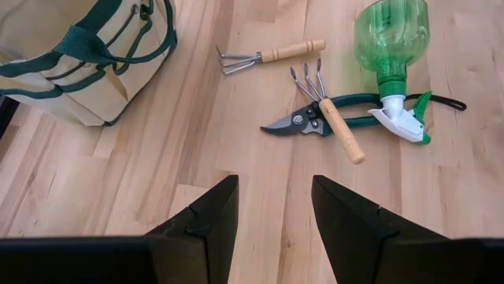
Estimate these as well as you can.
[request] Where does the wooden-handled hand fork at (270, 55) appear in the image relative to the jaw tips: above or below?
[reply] above
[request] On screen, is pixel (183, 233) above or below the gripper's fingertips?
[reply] below
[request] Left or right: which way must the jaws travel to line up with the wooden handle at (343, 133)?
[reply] right
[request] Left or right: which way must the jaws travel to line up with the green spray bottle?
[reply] right
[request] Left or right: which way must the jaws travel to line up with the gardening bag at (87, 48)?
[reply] left
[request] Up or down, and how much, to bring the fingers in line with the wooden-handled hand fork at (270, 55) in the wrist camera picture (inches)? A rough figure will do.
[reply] up by 2 in
